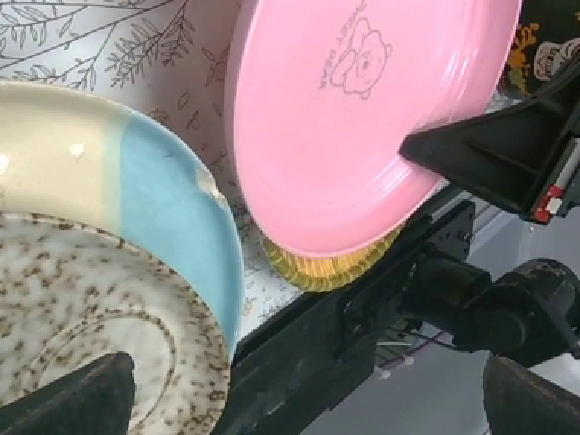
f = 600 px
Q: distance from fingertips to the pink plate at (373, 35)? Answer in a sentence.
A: Measured at the fingertips, my distance to the pink plate at (373, 35) is 8.0 inches.
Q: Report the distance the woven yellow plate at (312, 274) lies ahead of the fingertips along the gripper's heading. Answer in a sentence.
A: Measured along the approach axis, the fingertips are short of the woven yellow plate at (312, 274) by 6.8 inches.
